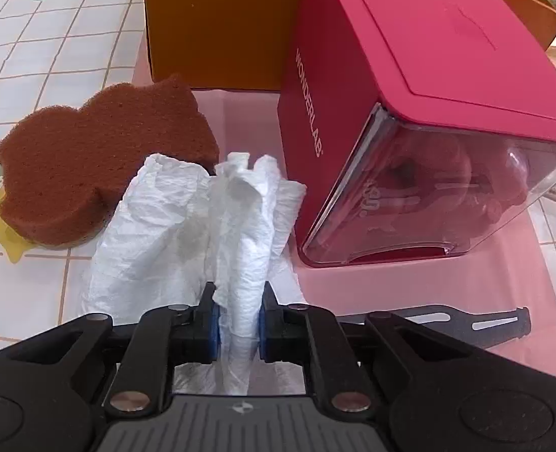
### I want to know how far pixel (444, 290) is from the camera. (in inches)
8.0

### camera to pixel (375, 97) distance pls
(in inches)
4.0

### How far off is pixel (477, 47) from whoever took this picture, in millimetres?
122

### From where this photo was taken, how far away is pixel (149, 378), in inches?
2.6

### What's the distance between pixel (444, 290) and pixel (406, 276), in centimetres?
2.7

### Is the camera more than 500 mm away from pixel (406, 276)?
no

